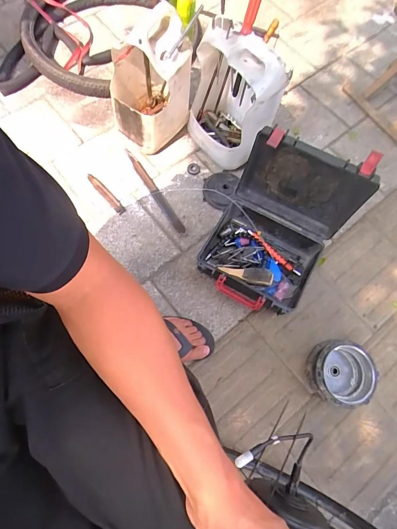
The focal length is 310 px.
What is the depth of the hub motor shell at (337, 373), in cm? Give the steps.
Edges: (305, 372), (377, 373)
Real size ≈ 17.7 cm
Size in pixels = √((377 - 305)² + (373 - 372)²) = 72 px
Distance from the camera = focal length × real size / size in pixels = 310 × 17.7 / 72 = 76.2 cm
